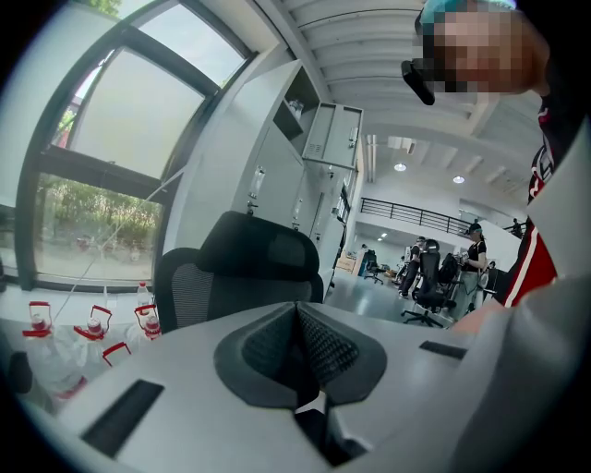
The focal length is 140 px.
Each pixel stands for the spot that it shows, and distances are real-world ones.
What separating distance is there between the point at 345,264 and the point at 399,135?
14.778 ft

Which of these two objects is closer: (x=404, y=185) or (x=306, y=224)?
(x=306, y=224)

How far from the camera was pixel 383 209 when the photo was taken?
6049 millimetres

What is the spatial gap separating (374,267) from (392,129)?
4171mm

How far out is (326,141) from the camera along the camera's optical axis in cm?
63.7

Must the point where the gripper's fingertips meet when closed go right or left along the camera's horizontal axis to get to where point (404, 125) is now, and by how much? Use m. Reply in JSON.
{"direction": "right", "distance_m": 1.342}

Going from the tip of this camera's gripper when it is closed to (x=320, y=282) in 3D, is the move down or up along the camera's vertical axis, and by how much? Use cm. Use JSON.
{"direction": "down", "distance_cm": 13.8}

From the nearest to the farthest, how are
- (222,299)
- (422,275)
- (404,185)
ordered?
(222,299) < (422,275) < (404,185)

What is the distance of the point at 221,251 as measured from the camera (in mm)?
306

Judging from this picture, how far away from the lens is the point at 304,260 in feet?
1.502

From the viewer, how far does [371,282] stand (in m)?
4.235

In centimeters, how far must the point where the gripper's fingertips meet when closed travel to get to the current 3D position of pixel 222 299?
34.4

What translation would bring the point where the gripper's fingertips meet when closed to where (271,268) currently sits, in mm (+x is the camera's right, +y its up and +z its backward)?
(-81, -47, -296)

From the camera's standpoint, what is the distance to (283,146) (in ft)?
1.653

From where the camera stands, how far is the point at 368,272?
4.813 meters

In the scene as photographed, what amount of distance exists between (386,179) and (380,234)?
264.8cm

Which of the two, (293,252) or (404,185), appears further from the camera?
(404,185)

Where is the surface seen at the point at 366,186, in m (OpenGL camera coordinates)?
(3.419, 2.375, -6.264)

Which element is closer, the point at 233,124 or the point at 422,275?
the point at 233,124

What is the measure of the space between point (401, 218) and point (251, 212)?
7344 mm

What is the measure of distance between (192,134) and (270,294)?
1124 mm

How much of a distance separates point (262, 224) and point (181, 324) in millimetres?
344

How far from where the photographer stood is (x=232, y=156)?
0.434 m

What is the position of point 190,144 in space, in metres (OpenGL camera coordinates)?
(-0.719, 0.613, -0.722)

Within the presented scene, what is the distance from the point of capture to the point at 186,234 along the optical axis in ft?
1.750

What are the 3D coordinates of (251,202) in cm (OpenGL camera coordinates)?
(-14.7, 10.5, -44.3)

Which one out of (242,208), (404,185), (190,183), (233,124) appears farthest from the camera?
(404,185)
